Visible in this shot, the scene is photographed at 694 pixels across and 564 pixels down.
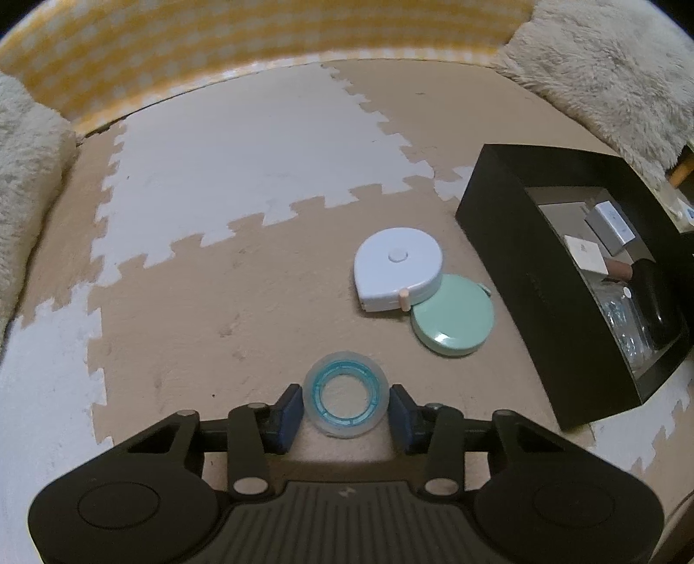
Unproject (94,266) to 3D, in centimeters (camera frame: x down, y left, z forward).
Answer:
(-4.0, 20.1, 19.9)

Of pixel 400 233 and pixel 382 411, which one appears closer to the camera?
pixel 382 411

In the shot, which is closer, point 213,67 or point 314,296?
point 314,296

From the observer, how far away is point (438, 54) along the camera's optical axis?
38.8 centimetres

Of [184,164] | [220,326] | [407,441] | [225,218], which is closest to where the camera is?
[407,441]

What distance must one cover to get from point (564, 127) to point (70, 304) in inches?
24.68

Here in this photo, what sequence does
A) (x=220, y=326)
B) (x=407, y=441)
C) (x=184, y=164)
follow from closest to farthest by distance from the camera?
(x=407, y=441) → (x=220, y=326) → (x=184, y=164)

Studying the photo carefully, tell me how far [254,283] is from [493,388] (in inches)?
6.30

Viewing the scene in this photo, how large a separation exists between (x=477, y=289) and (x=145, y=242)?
0.783ft

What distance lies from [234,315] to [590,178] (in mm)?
332

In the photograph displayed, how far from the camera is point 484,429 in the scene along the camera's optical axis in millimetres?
94

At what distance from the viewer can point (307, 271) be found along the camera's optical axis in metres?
0.203

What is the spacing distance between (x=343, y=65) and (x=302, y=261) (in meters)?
0.351

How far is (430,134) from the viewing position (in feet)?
0.921

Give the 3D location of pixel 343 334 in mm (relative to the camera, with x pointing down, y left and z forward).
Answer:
(11, 1, 186)

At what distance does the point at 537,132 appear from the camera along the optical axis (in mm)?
314

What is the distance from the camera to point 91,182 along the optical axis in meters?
0.244

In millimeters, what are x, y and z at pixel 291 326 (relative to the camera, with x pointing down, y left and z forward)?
(6, 31, 187)

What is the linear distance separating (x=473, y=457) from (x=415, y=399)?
0.047m

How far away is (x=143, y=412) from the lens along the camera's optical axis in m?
0.158

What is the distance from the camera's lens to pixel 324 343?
183 mm

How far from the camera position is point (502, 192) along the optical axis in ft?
0.552

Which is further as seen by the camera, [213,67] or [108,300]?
[213,67]
